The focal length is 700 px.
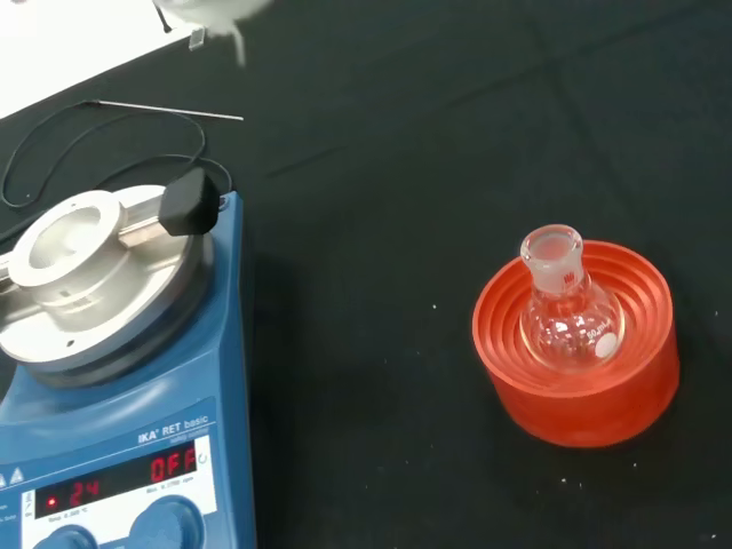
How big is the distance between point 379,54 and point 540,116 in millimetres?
209

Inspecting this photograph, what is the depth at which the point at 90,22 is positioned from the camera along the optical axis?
902mm

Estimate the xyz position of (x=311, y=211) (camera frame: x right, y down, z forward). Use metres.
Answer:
(-0.045, -0.051, 0.549)

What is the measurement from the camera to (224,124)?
2.268 feet

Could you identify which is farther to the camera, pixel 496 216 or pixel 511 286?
pixel 496 216

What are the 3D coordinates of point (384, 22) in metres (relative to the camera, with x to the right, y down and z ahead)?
(0.016, -0.254, 0.704)

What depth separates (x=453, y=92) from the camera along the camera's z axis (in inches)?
22.94

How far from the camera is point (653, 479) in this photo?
1.063 feet

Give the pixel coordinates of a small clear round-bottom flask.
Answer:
(569,320)

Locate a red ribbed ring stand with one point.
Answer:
(587, 395)

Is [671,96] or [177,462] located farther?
[671,96]

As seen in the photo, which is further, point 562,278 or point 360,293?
point 360,293

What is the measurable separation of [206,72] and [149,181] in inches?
6.91

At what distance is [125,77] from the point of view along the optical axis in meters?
0.855

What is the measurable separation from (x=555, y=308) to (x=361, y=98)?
360 millimetres

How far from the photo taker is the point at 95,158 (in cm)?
74.4

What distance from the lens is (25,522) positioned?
0.388m

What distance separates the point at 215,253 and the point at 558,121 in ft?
0.861

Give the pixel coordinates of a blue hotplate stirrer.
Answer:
[105,390]

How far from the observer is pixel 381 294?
463 mm
